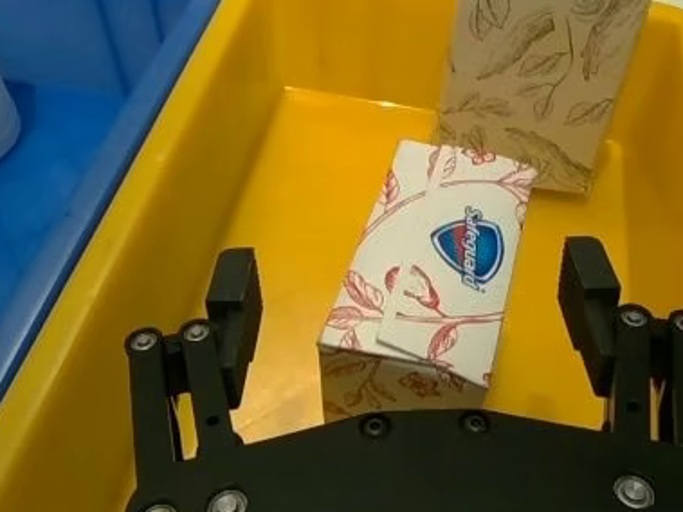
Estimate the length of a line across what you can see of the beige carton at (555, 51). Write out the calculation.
Real span ≈ 6.3 cm
Edges: (454, 24), (626, 70)
Span in pixels = √((626 − 454)² + (70 − 24)²) = 178 px
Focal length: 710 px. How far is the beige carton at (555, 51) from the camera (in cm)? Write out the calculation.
Depth = focal length × real span ÷ span in pixels = 710 × 6.3 ÷ 178 = 25.1 cm
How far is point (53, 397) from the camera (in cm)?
16.5
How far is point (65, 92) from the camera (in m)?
0.32
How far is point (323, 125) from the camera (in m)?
0.32
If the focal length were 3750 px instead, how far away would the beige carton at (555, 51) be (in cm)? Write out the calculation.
Depth = focal length × real span ÷ span in pixels = 3750 × 6.3 ÷ 178 = 132.7 cm
